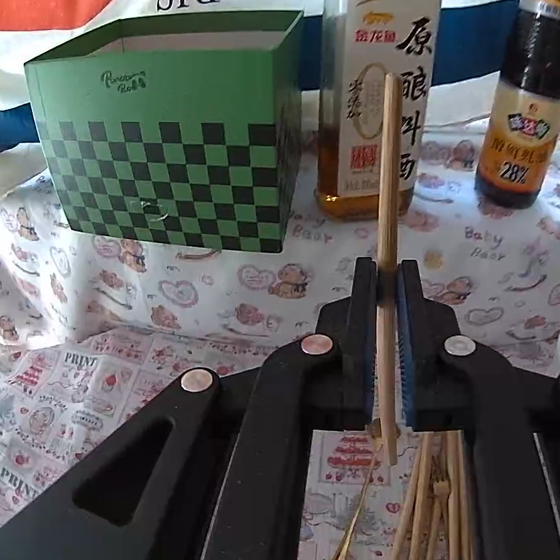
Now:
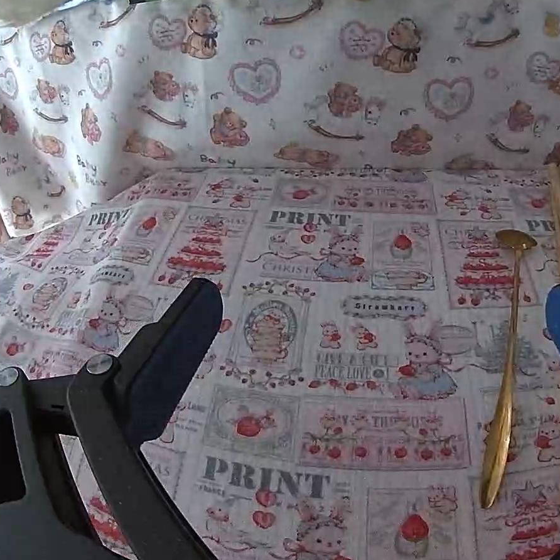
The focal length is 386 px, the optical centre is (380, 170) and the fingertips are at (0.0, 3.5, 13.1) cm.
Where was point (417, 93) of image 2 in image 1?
[309, 312]
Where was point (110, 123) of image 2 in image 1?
[73, 295]
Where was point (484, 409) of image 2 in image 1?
[328, 551]
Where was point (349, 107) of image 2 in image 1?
[253, 319]
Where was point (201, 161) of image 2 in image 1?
[149, 327]
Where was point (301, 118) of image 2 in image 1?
[217, 322]
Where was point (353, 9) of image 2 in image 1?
[246, 256]
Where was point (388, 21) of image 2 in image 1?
[277, 264]
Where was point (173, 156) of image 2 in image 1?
[126, 321]
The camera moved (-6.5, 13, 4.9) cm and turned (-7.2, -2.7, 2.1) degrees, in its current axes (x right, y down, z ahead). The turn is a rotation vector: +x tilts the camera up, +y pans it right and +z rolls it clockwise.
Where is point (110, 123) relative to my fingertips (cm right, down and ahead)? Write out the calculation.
Match in image 1: (73, 295)
Lens distortion: too large to triangulate
Estimated depth ≈ 24.4 cm
Right of the camera ≈ -20.9 cm
Down from the camera ≈ -3.7 cm
From the fingertips = (right, down, depth) − fingertips = (-20.9, -3.7, 24.4) − (0.0, 3.5, 13.1) = (-20.9, -7.2, 11.3) cm
If I closed now, would that point be between the fingertips? no
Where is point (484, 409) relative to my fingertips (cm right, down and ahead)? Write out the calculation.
Match in image 1: (328, 551)
Lens distortion: too large to triangulate
Estimated depth ≈ 14.7 cm
Right of the camera ≈ 4.7 cm
Down from the camera ≈ 10.8 cm
From the fingertips = (right, down, depth) − fingertips = (4.7, 10.8, 14.7) − (0.0, 3.5, 13.1) = (4.7, 7.3, 1.6) cm
If I closed now, would that point be between the fingertips? no
